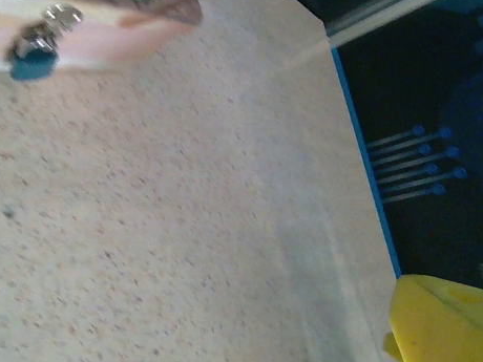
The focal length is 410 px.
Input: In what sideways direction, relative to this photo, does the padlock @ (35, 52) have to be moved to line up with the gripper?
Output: Right.
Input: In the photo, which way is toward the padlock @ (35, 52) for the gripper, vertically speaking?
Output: Up.
